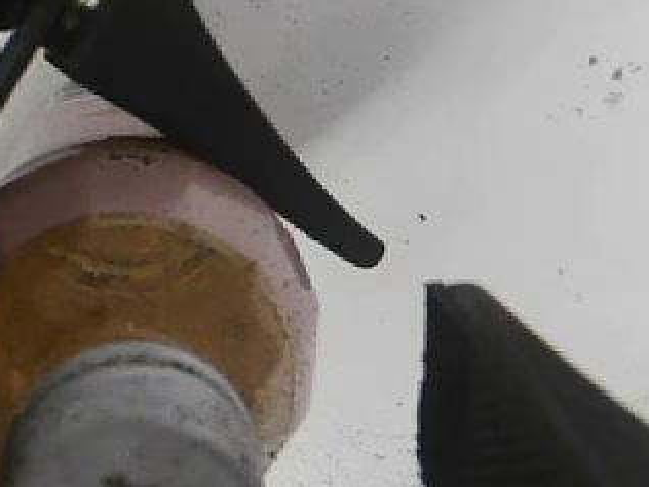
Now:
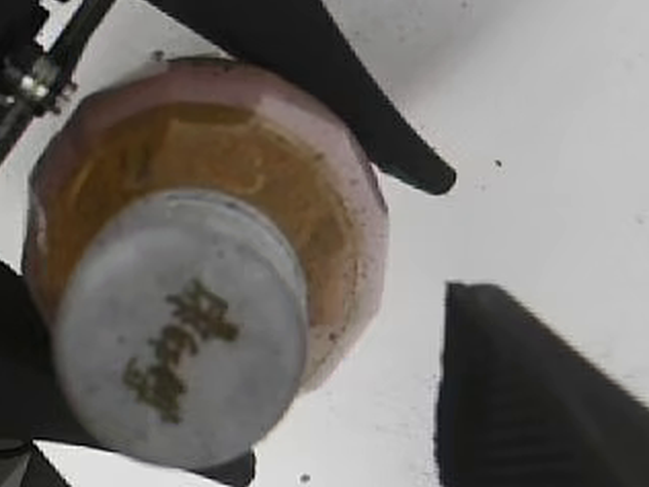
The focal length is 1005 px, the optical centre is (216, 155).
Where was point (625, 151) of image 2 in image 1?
[547, 203]
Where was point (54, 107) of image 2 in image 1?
out of view
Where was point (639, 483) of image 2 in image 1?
on the gripper
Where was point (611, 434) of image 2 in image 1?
on the gripper
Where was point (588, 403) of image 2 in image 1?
on the gripper
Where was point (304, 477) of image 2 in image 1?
out of view
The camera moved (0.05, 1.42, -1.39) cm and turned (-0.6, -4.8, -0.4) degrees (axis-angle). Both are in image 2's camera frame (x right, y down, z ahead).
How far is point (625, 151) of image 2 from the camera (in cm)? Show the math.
Same point in image 1: (547, 203)
Lens distortion: small
With the camera's turn undone = (547, 203) rotated by (0.6, 4.8, 0.4) degrees = (643, 197)
Shift in y = 197 - 151 = 46 px
Pixels from centre = 197 - 155 = 42 px
Depth = (focal length * move down - pixels from centre * move ahead) / shift = (1005 * 1.42 - 42 * (-1.39)) / 46 = (1427.1 - (-58.38)) / 46 = 1485.48 / 46 = 32.3 cm
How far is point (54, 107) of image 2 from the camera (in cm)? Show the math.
Same point in image 1: out of view, so can't triangulate
Depth ≈ 14.6 cm
